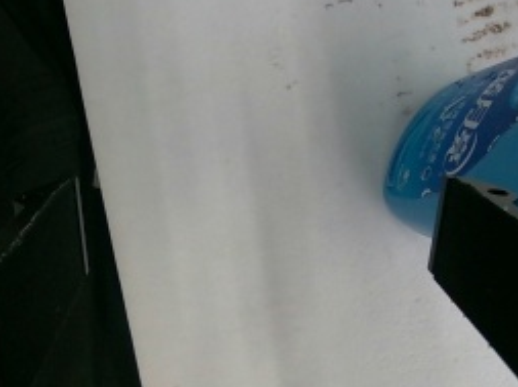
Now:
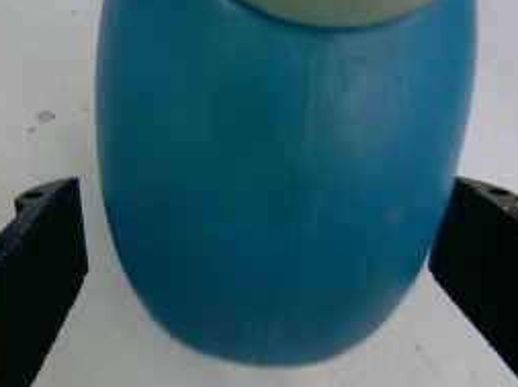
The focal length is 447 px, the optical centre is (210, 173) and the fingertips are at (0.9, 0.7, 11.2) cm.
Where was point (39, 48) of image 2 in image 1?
out of view
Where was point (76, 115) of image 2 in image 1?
[369, 8]
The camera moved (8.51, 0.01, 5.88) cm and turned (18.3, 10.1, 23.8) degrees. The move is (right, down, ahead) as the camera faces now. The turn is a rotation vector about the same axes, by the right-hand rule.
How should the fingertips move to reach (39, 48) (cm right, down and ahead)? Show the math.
Match in image 1: out of view, so can't triangulate
Depth ≈ 24.1 cm
Right of the camera = (x − centre x) × depth ÷ focal length = (39 − 210) × 24.1 ÷ 447 = -9.2 cm
Down from the camera = (y − centre y) × depth ÷ focal length = (48 − 173) × 24.1 ÷ 447 = -6.7 cm
From the fingertips = (right, down, depth) − fingertips = (-9.2, -6.7, 24.1) − (0.9, 0.7, 11.2) = (-10.1, -7.4, 12.9) cm
Between the fingers? no
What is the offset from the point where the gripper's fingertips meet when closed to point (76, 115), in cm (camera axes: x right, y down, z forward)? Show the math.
Match in image 1: (369, 8)
Lens distortion: small
Corrected for the turn = (369, 8) rotated by (-18.3, -10.1, -23.8) degrees = (235, 128)
Disparity in x = 235 − 76 = 159 px
Pixels from centre = 235 − 210 = 25 px
Depth = (focal length × move right − pixels from centre × move ahead) ÷ disparity = (447 × 8.51 − 25 × 5.88) ÷ 159 = (3803.97 − 147) ÷ 159 = 3656.97 ÷ 159 = 23.0 cm
Right of the camera = (x − centre x) × depth ÷ focal length = (76 − 210) × 23.0 ÷ 447 = -6.9 cm
Down from the camera = (y − centre y) × depth ÷ focal length = (115 − 173) × 23.0 ÷ 447 = -3.0 cm
From the fingertips = (right, down, depth) − fingertips = (-6.9, -3.0, 23.0) − (0.9, 0.7, 11.2) = (-7.8, -3.7, 11.8) cm
Between the fingers? no
